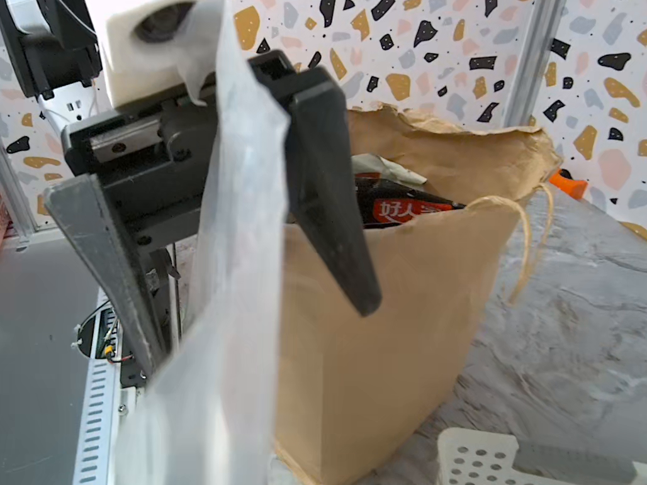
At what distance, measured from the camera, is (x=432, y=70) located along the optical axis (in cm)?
86.6

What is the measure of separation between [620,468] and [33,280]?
0.760 meters

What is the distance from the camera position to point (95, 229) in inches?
5.32

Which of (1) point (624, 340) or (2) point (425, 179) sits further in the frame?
(1) point (624, 340)

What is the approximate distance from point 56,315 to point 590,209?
895mm

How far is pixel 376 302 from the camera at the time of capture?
16.1cm

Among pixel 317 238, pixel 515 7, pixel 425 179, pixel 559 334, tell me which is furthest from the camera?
pixel 515 7

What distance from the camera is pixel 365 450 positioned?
16.84 inches

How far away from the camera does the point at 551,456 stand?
0.423m

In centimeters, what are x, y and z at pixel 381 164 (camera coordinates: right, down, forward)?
(5.3, -7.7, 47.4)

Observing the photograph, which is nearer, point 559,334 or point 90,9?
point 90,9

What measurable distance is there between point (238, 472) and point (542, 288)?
27.07 inches

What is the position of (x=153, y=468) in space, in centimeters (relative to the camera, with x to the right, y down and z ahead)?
(-3.4, 4.3, 8.1)

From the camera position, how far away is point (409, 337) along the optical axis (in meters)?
0.356

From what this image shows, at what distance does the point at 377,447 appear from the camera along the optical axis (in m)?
0.439

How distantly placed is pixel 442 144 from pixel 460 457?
0.270m

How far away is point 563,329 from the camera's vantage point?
0.643 m
